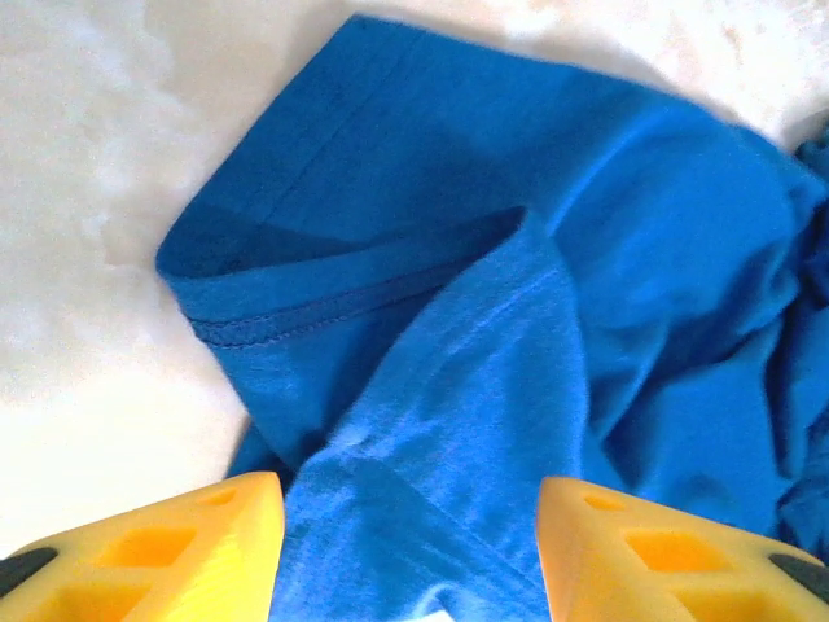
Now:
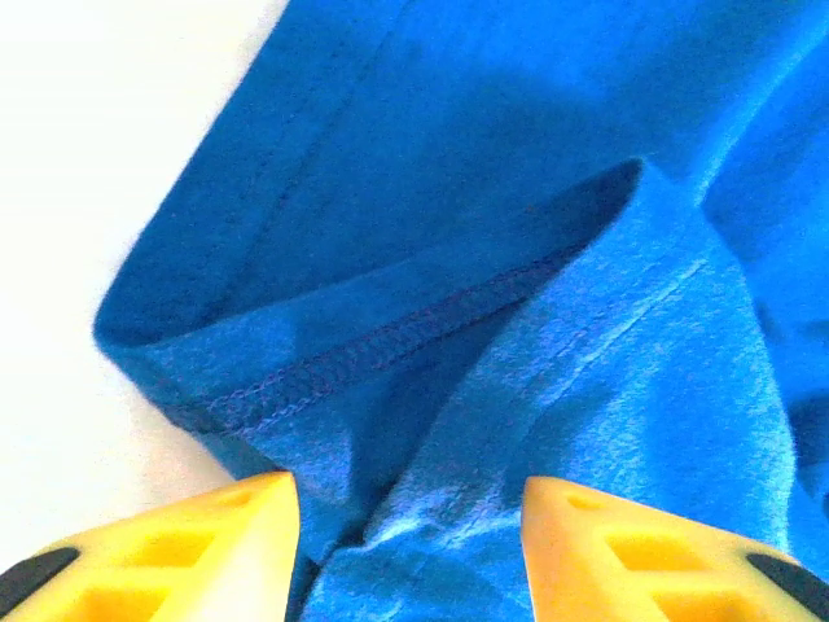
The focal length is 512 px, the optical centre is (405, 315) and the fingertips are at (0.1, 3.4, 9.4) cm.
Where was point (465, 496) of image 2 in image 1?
[396, 410]
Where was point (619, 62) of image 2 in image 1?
[513, 139]
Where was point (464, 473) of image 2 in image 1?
[397, 394]
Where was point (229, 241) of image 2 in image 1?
[245, 220]
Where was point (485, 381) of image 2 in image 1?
[417, 332]
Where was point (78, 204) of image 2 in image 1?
[144, 175]
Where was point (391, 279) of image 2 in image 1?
[356, 261]
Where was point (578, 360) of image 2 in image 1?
[475, 325]
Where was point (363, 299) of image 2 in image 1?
[335, 273]
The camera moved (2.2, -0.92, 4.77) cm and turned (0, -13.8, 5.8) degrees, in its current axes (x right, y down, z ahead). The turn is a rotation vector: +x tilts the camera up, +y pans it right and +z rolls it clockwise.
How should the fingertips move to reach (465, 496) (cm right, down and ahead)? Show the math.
Match in image 1: (396, 410)
Lens distortion: small
With the camera's turn undone = (396, 410) rotated by (0, 13.8, -5.8) degrees = (531, 407)
Parallax in y = 407 - 496 = -89 px
Pixels from centre = 407 - 315 = 92 px
Depth = (focal length × move down - pixels from centre × move ahead) / parallax = (512 × (-0.92) - 92 × 4.77) / (-89) = (-471.04 - 438.84) / (-89) = -909.88 / (-89) = 10.2 cm
Right of the camera = (x - centre x) × depth / focal length = (465 - 405) × 10.2 / 512 = 1.2 cm
Down from the camera = (y - centre y) × depth / focal length = (496 - 315) × 10.2 / 512 = 3.6 cm
Offset = (right, down, depth) - fingertips = (1.2, 3.6, 10.2) - (0.1, 3.4, 9.4) = (1.1, 0.2, 0.8) cm
Between the fingers? maybe
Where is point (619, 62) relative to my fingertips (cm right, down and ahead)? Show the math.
Match in image 1: (513, 139)
Lens distortion: small
With the camera's turn undone = (513, 139) rotated by (0, 13.8, -5.8) degrees = (631, 107)
Parallax in y = 107 - 62 = 45 px
Pixels from centre = 107 - 315 = -208 px
Depth = (focal length × move down - pixels from centre × move ahead) / parallax = (512 × (-0.92) - (-208) × 4.77) / 45 = (-471.04 - (-992.16)) / 45 = 521.12 / 45 = 11.6 cm
Right of the camera = (x - centre x) × depth / focal length = (619 - 405) × 11.6 / 512 = 4.8 cm
Down from the camera = (y - centre y) × depth / focal length = (62 - 315) × 11.6 / 512 = -5.7 cm
Offset = (right, down, depth) - fingertips = (4.8, -5.7, 11.6) - (0.1, 3.4, 9.4) = (4.7, -9.1, 2.2) cm
Between the fingers? no
